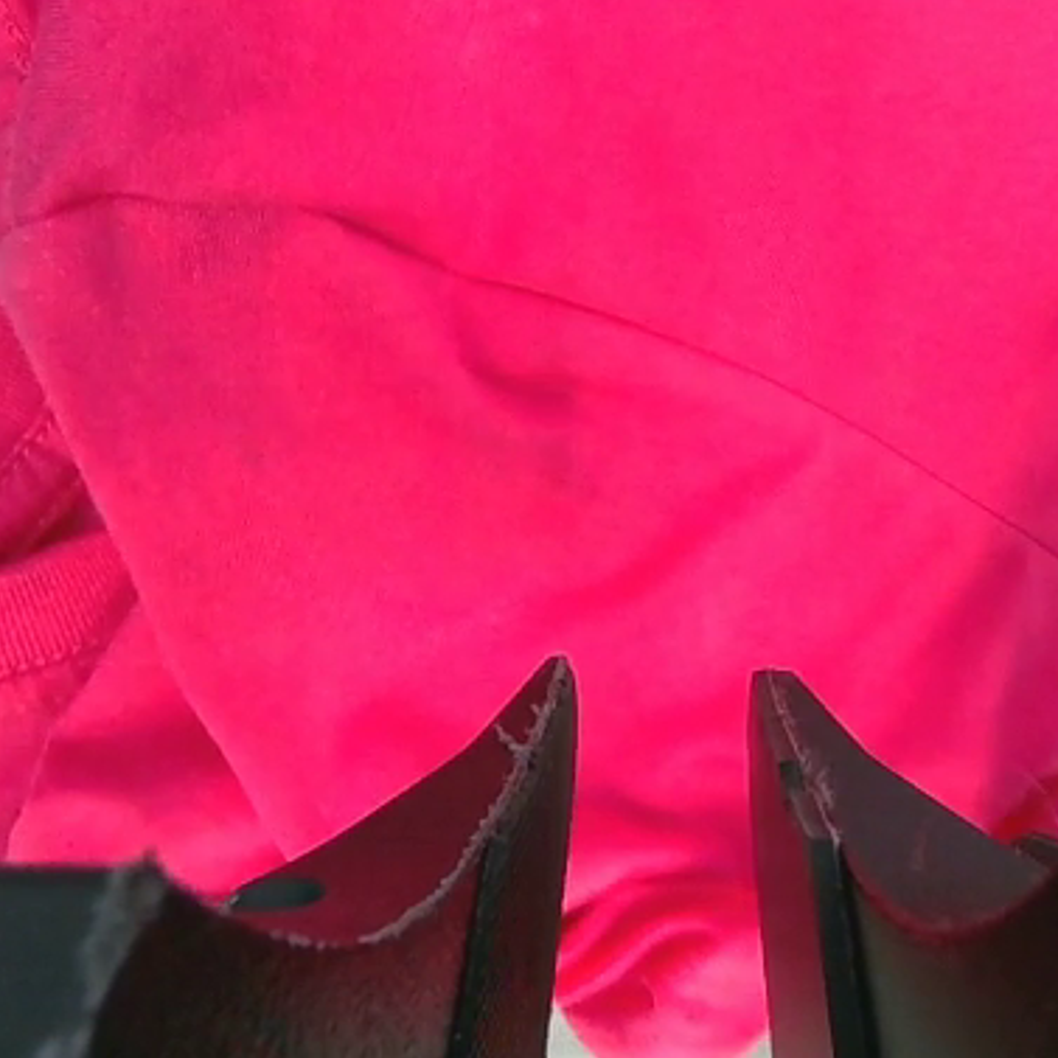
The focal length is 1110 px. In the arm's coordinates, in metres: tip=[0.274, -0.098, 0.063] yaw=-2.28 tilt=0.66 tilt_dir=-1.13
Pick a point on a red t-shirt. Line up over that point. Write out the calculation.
Red t-shirt: at (1011, 310)
Spot straight below the gripper: (595, 594)
Offset right in the picture ≈ 0.080 m
Offset up in the picture ≈ 0.046 m
Picture right, in the arm's axes = (cos(yaw), sin(yaw)) = (cos(-2.28), sin(-2.28)) = (-0.651, -0.759)
Picture up, in the arm's axes = (-sin(yaw), cos(yaw)) = (0.759, -0.651)
Move = offset right × picture right + offset up × picture up = 0.080 × (-0.651, -0.759) + 0.046 × (0.759, -0.651) = (-0.017, -0.091) m
Target = tip + move = (0.274, -0.098) + (-0.017, -0.091) = (0.257, -0.189) m
Distance to move = √((-0.017)² + (-0.091)²) = 0.093 m
Lined up to begin with (within 0.02 m)? 0.093 ≥ 0.02, so no
